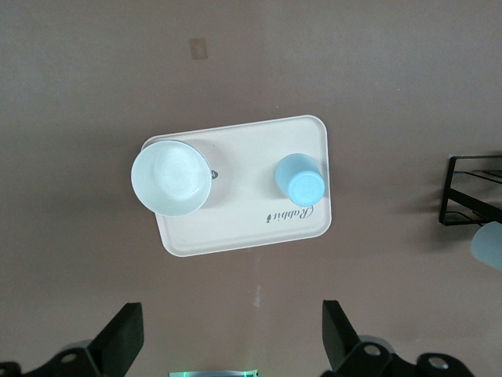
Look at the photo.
which is closer to the gripper fingertips, the blue tumbler or the tray seen at x=235, y=236?
Options: the tray | the blue tumbler
the blue tumbler
Looking at the image, is the bowl seen at x=171, y=178 to the left or to the right of the gripper's fingertips?
Options: right | left
left
If the gripper moves 90 cm forward, will its fingertips undershoot the bowl seen at x=171, y=178?
Options: Yes | No
No
Vertically in the frame, which direction is the tray seen at x=235, y=236 from the bowl seen at x=171, y=178: down or up?
Options: up | down
down
